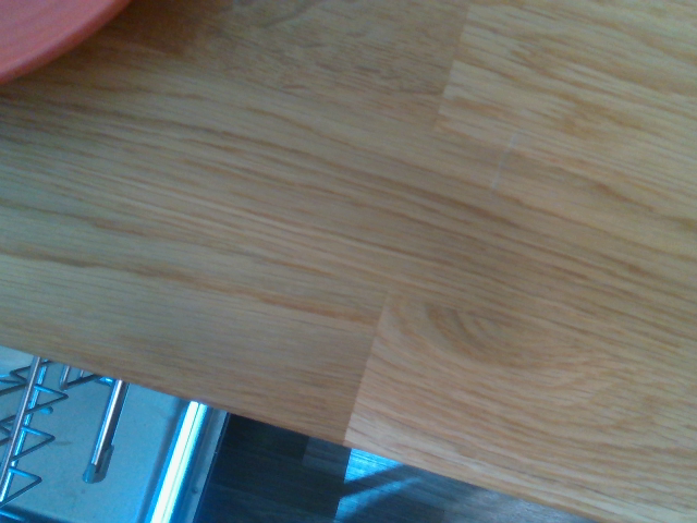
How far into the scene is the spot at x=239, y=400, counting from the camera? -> 25.3 cm
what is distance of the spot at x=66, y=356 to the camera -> 25.1 cm
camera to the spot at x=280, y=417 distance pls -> 25.5 cm
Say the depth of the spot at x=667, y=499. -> 25.8 cm
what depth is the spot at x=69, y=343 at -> 25.0 cm
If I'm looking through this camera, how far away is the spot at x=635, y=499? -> 25.7 cm
